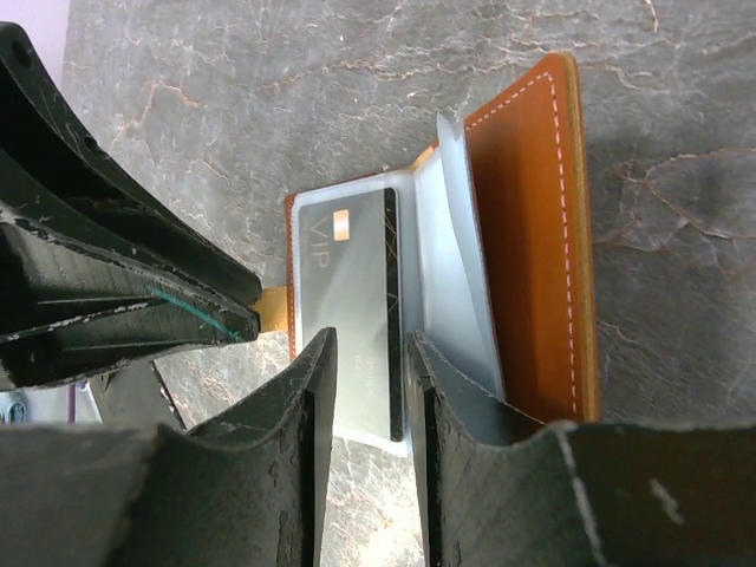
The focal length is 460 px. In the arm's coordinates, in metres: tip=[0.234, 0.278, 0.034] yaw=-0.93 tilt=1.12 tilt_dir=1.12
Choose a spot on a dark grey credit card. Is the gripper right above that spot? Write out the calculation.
Dark grey credit card: pixel (347, 233)
Where the gripper would land: (391, 337)
Gap right in the picture ~ -0.017 m
Gap up in the picture ~ 0.037 m
Picture right, in the arm's axes = (cos(yaw), sin(yaw)) = (cos(-0.93), sin(-0.93)) = (0.598, -0.802)
Picture up, in the arm's axes = (-sin(yaw), cos(yaw)) = (0.802, 0.598)
Move = gap right * picture right + gap up * picture up = -0.017 * (0.598, -0.802) + 0.037 * (0.802, 0.598) = (0.020, 0.036) m
Target = tip + move = (0.234, 0.278) + (0.020, 0.036) = (0.254, 0.314) m
Length of the move = sqrt(0.020**2 + 0.036**2) = 0.041 m
Lined up (within 0.02 m)? 0.041 >= 0.02, so no
